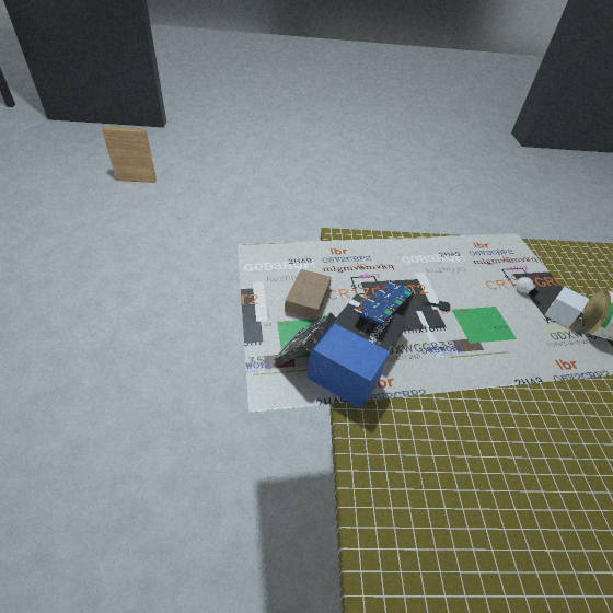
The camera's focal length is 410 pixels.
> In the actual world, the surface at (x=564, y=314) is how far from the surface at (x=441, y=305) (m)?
0.199
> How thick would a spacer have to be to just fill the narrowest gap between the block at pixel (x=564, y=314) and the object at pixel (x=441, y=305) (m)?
0.164
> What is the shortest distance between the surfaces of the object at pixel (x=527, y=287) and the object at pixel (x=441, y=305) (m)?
0.140
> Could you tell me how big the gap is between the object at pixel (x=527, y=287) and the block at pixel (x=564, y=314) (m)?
0.023
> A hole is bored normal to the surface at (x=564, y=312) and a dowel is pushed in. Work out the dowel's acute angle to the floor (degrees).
0
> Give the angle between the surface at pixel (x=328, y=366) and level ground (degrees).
89
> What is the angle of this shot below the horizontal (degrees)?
46
